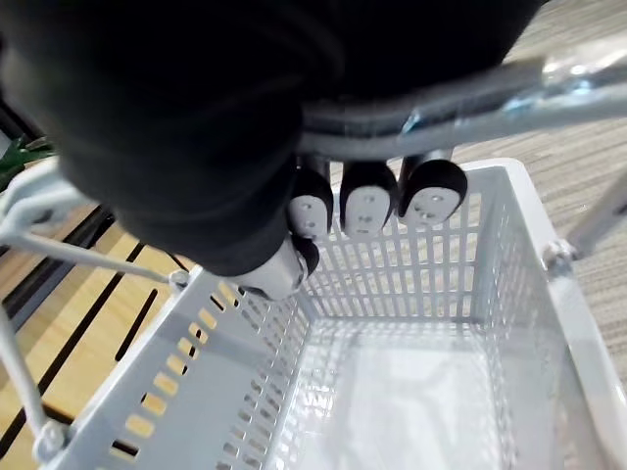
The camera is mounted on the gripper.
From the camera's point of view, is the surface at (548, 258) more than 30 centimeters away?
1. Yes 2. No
2.
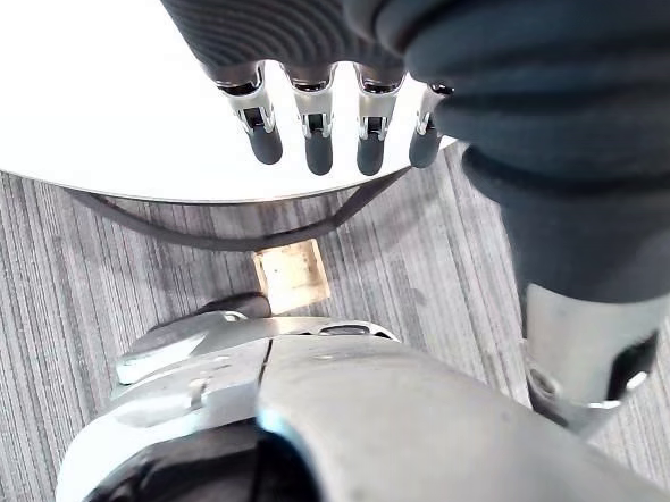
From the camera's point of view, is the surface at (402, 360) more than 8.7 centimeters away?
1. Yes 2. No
1.
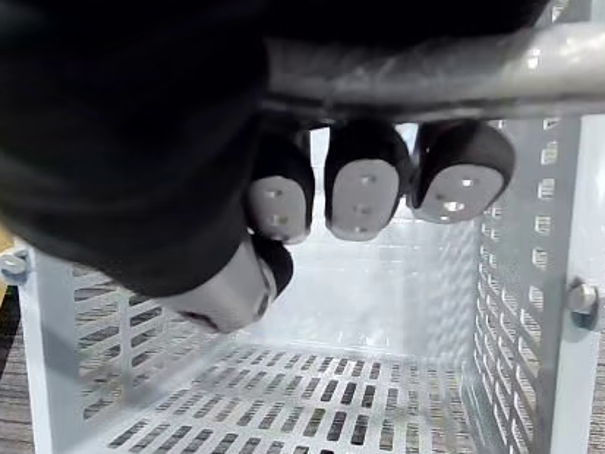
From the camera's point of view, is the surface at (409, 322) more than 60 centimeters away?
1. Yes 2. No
2.
